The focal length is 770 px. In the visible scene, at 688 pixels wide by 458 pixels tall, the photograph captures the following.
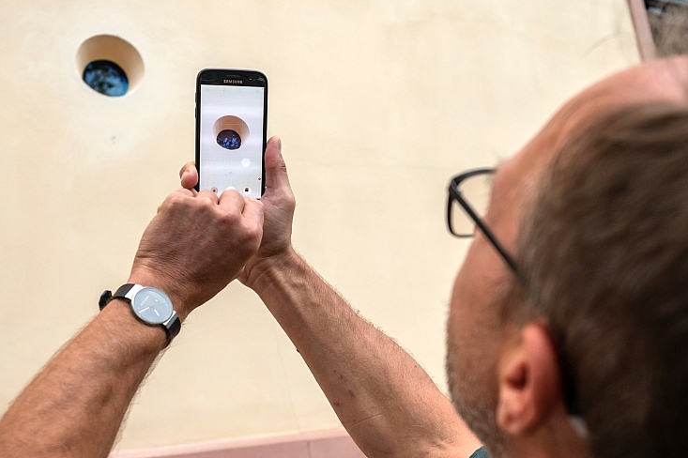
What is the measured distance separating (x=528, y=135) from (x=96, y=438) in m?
3.08

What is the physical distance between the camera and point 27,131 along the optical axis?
265 cm

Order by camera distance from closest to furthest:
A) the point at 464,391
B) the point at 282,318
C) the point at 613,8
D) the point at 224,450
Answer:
1. the point at 464,391
2. the point at 282,318
3. the point at 224,450
4. the point at 613,8

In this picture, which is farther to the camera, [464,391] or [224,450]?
[224,450]

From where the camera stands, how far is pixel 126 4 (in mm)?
2934

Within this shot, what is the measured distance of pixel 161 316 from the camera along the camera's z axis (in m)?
1.08

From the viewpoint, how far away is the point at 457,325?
983 millimetres

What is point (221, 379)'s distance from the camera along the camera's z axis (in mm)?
2734

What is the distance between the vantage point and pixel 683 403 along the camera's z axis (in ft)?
2.25

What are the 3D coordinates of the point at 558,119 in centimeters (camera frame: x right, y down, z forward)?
(25, -13, 93)

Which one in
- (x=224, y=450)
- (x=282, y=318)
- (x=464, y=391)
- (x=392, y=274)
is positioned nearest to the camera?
(x=464, y=391)

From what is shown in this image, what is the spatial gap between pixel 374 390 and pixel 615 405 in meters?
0.77

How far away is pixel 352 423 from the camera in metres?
1.46

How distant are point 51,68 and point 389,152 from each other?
1386 millimetres

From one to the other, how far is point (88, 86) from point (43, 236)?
1.97 ft

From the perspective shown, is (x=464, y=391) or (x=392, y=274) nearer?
(x=464, y=391)

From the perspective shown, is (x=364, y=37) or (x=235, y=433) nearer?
(x=235, y=433)

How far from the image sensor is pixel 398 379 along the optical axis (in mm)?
1457

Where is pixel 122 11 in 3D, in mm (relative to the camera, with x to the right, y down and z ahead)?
(-837, -819, 2918)

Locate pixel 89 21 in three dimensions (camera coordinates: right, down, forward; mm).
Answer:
(-943, -769, 2856)

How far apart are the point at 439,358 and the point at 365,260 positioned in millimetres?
512

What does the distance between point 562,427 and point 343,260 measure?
2.31 metres

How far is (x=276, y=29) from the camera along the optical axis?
10.6ft
